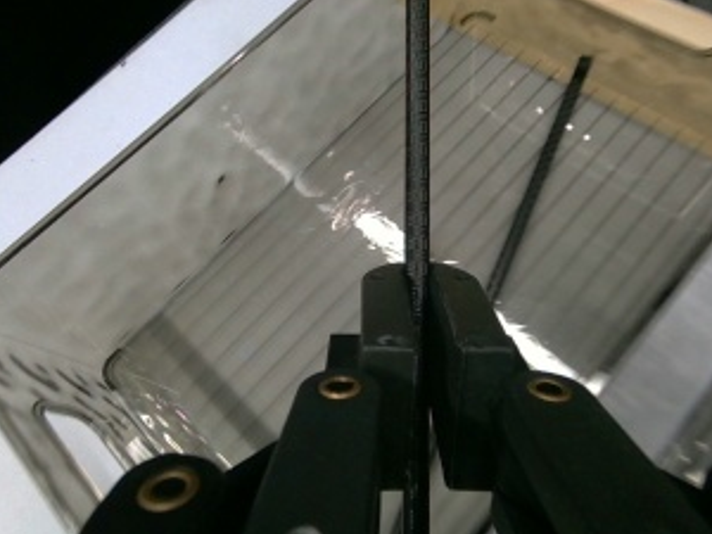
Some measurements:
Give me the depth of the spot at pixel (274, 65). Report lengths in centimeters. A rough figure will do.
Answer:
20
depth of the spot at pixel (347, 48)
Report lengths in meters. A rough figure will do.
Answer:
0.22
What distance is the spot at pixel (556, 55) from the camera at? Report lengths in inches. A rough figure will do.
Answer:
10
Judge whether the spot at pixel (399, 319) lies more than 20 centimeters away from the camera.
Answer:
nope
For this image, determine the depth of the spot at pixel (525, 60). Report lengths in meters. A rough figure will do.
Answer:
0.25
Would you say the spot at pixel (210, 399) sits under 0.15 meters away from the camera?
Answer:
nope
